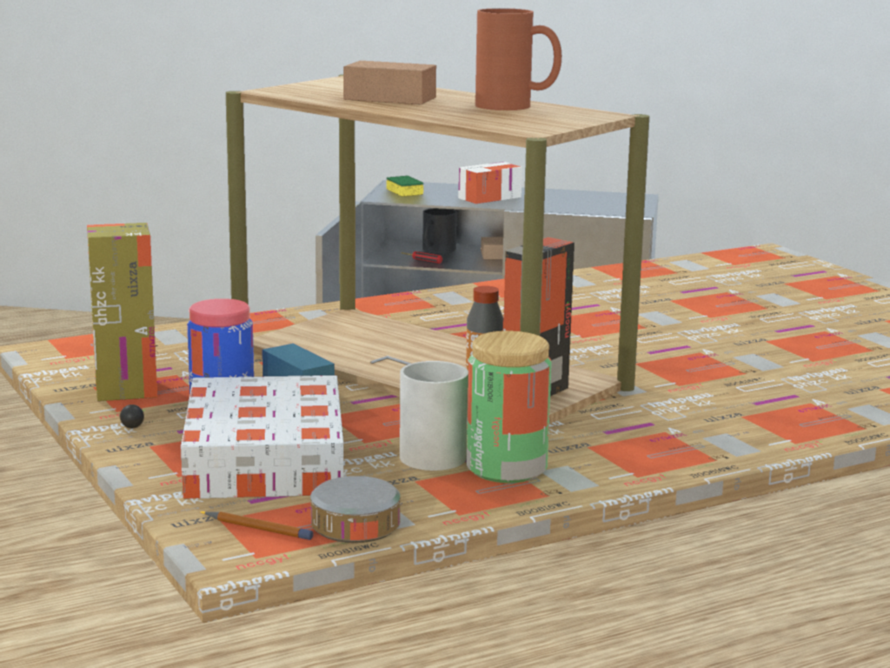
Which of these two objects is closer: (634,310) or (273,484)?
(273,484)

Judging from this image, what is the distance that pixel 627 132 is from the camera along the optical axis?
461.1 centimetres

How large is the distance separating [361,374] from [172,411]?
23.6 centimetres

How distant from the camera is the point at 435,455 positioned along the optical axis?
5.251ft

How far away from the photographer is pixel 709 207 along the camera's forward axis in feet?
15.204

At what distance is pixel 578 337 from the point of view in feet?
6.715

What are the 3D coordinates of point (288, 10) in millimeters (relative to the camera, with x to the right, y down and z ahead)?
(-477, -984, 4682)

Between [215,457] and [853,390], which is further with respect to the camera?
[853,390]

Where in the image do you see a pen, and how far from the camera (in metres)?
(261,524), 1.455 metres

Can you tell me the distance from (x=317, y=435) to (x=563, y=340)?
1.231 feet

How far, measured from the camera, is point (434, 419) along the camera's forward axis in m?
1.589

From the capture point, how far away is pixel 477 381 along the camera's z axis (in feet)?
5.100

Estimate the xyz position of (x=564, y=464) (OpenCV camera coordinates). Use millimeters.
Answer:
(126, 138, 1626)

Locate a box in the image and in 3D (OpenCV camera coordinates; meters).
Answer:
(261,437), at (-0.183, 0.103, 1.536)

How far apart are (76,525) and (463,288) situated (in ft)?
5.234

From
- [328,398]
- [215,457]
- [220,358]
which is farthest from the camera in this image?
[220,358]

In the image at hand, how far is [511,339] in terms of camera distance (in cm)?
157.6

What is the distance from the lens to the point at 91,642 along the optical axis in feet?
9.843

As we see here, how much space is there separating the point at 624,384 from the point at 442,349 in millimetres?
248
